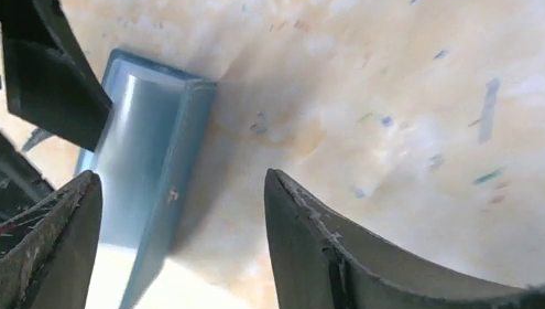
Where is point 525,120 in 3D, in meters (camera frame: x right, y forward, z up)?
(0.096, 0.199, 0.014)

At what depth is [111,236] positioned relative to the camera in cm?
22.2

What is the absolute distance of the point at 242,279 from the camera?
24.9 centimetres

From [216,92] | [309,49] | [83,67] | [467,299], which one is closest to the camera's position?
[467,299]

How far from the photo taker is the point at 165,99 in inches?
8.41

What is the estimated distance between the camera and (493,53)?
20.3 centimetres

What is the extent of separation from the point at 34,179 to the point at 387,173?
147mm

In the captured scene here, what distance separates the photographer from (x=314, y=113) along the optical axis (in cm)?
23.4

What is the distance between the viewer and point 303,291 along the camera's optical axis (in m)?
0.11

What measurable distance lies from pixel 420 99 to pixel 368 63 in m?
0.03

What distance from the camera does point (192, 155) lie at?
25.2 centimetres

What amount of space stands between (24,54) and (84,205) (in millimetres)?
121

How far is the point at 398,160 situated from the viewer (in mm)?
218

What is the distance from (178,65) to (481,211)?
0.17 metres

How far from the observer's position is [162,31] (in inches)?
10.73

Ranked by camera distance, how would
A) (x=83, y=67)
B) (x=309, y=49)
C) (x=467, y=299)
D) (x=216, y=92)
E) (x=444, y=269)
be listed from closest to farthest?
1. (x=467, y=299)
2. (x=444, y=269)
3. (x=83, y=67)
4. (x=309, y=49)
5. (x=216, y=92)

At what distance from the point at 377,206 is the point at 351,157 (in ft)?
0.08

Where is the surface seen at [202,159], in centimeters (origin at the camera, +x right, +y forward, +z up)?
(-3.9, 26.0, -0.3)

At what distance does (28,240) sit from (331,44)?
0.581 ft

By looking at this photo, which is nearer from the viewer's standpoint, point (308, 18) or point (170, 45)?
point (308, 18)

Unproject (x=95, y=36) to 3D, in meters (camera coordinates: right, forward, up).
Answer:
(-0.117, 0.296, 0.077)

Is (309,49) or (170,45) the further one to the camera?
(170,45)

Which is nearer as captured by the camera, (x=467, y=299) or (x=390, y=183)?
(x=467, y=299)
